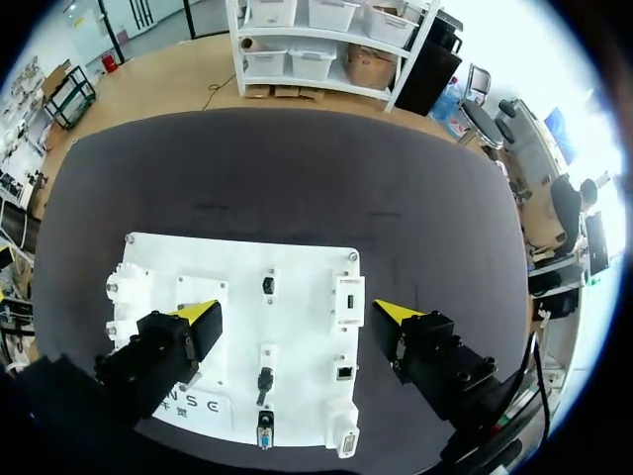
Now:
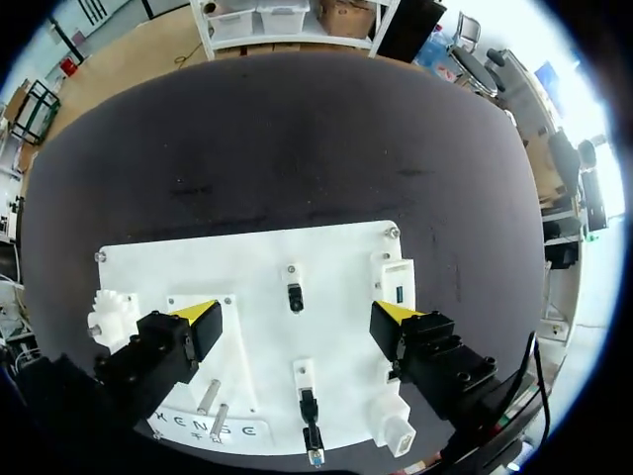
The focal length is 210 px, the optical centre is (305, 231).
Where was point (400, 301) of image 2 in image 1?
[350, 306]
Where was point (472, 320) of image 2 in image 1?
hidden
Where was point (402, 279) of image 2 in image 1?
[353, 290]
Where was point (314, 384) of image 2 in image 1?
[275, 367]
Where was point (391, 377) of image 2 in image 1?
[341, 375]
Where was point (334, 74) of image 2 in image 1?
[331, 130]
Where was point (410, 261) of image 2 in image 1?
[362, 278]
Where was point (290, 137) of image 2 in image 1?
[287, 177]
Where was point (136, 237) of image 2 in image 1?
[161, 230]
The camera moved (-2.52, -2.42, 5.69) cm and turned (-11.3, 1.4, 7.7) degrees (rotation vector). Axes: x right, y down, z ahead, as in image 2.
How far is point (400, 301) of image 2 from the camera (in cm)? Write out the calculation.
In image 1: (350, 306)
Lens distortion: too large to triangulate
Depth by eye ≈ 13.8 cm
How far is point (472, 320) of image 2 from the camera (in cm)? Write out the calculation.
In image 1: hidden, so can't triangulate
Depth by eye ≈ 17.4 cm
